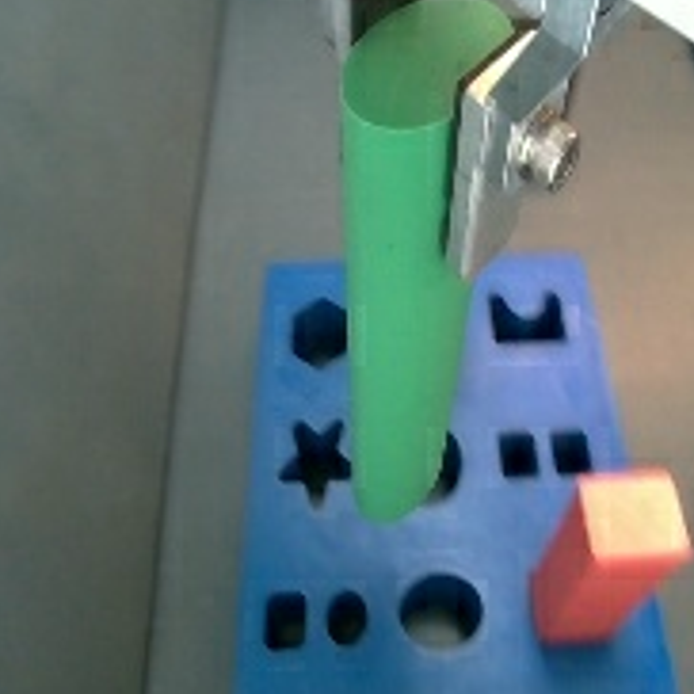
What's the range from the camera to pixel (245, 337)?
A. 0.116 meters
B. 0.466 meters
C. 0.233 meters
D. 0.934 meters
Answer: B
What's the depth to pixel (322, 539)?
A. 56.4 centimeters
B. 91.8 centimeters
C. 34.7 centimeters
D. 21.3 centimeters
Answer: C
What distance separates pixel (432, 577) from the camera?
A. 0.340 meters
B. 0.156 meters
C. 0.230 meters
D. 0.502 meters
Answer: A
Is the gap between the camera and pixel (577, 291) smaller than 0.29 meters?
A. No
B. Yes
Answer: A
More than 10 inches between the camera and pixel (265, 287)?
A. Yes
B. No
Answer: A
